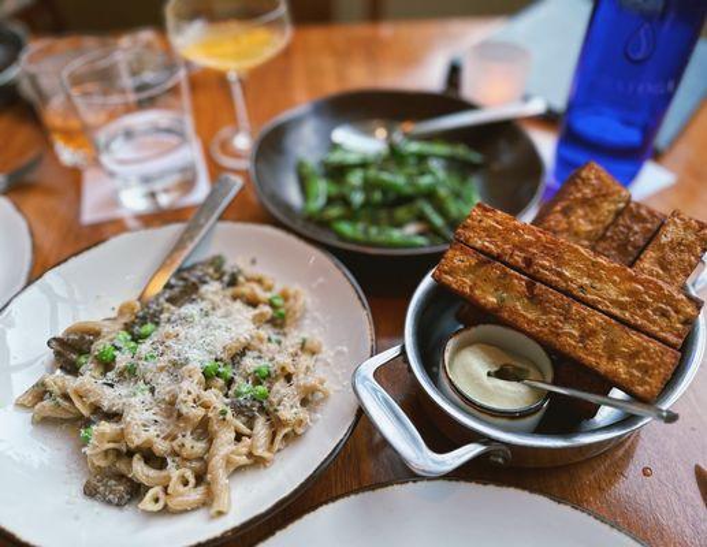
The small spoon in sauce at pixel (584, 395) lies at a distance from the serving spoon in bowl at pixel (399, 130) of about 354 millimeters.
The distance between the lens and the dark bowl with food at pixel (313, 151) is 740 millimeters.
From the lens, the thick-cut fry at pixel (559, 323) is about 476 millimeters away.
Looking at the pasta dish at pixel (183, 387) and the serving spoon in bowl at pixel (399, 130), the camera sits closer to the pasta dish.
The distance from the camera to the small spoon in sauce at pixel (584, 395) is 460 millimeters.
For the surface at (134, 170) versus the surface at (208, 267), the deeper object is the surface at (134, 170).
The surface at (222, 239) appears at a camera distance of 608 millimeters.
